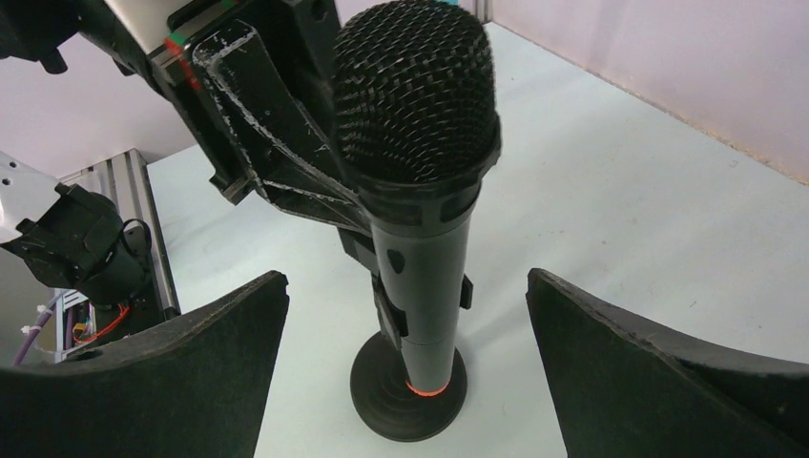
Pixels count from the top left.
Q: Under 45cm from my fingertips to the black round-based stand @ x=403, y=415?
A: yes
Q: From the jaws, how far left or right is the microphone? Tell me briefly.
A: 0.3cm to the right, more or less.
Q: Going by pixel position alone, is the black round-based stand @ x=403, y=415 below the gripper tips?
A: Yes.
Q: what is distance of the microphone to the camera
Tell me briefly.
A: About 9.7cm.
